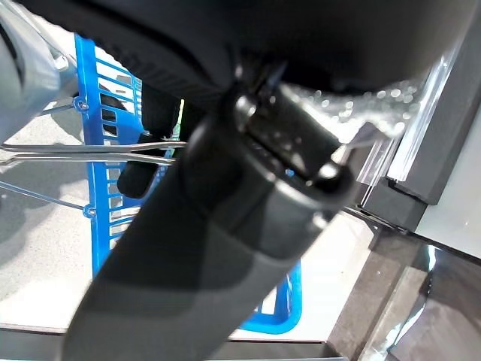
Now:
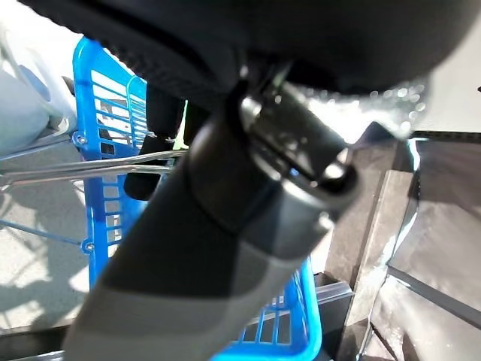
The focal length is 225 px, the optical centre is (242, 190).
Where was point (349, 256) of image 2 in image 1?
[355, 333]
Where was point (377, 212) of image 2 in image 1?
[391, 301]
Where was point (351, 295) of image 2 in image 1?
out of view
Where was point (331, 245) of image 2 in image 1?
[339, 318]
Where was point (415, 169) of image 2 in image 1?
[429, 270]
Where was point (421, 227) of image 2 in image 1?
[425, 323]
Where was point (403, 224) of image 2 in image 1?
[410, 316]
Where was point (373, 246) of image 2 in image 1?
[380, 331]
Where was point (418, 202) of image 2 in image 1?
[426, 299]
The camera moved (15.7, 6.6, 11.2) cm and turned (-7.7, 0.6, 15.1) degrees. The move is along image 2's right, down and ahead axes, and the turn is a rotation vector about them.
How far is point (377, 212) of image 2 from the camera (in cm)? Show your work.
Same point in image 1: (391, 301)
Lens distortion: small
Without the rotation = (391, 301) rotated by (7.7, -0.6, -15.1) degrees = (400, 226)
Shift in x = 400 - 377 = 23 px
Pixels from centre = 400 - 242 = 158 px
Depth = (focal length * move right - pixels from centre * move ahead) / shift = (225 * 15.7 - 158 * 11.2) / 23 = (3532.5 - 1769.6) / 23 = 1762.9 / 23 = 76.6 cm
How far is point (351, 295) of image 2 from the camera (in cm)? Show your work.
Same point in image 1: out of view, so can't triangulate
Depth: about 79.8 cm
